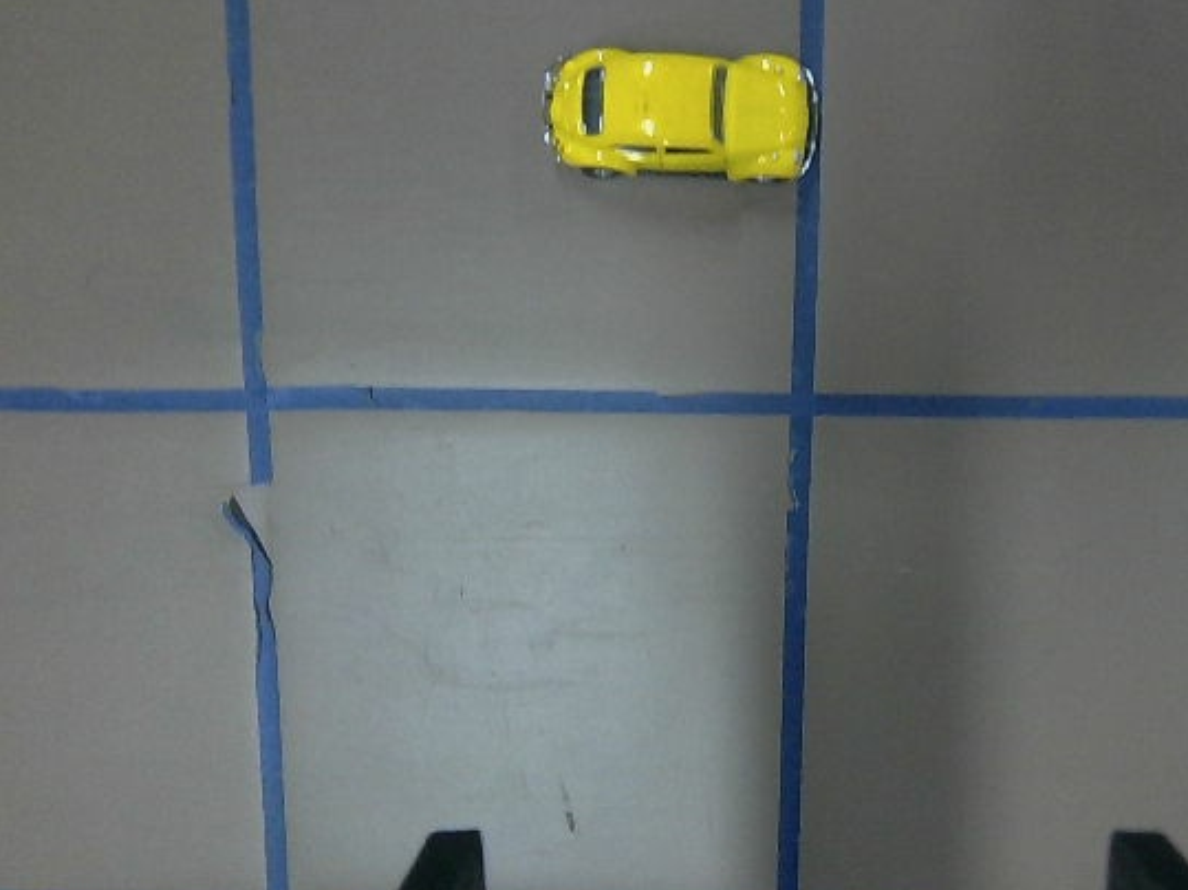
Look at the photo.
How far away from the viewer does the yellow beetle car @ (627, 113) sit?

~15.9 in

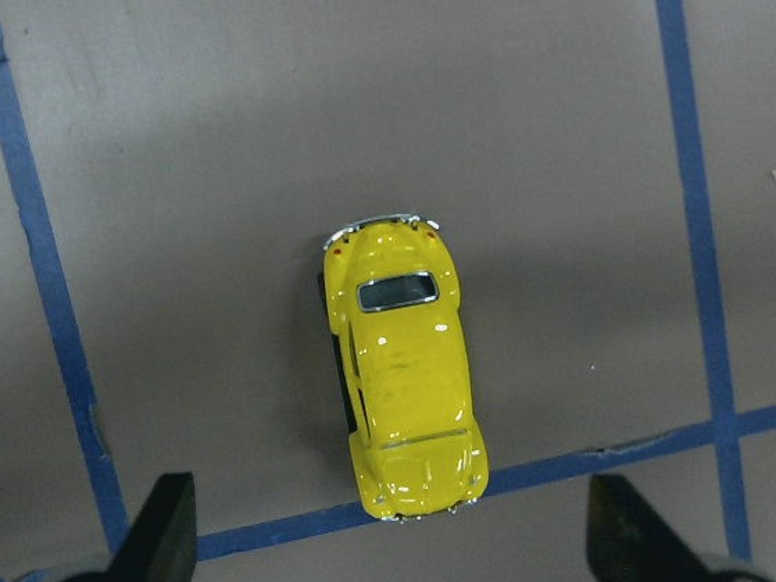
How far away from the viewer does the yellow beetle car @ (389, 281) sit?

~8.3 in

